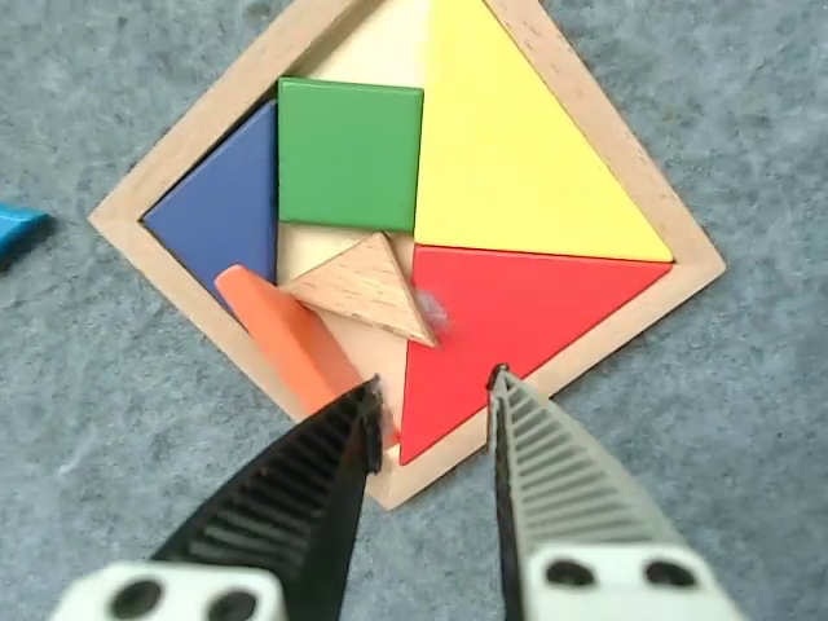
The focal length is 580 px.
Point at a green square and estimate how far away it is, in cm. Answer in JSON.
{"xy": [351, 154], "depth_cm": 14.7}
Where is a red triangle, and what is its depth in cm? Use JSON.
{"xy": [505, 317], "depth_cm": 16.0}
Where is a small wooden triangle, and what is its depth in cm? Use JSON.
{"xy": [356, 286], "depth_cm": 15.7}
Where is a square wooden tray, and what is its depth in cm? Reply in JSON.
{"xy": [621, 161], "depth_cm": 14.7}
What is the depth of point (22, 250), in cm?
16.9
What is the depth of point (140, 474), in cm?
19.1
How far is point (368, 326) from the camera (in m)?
0.169
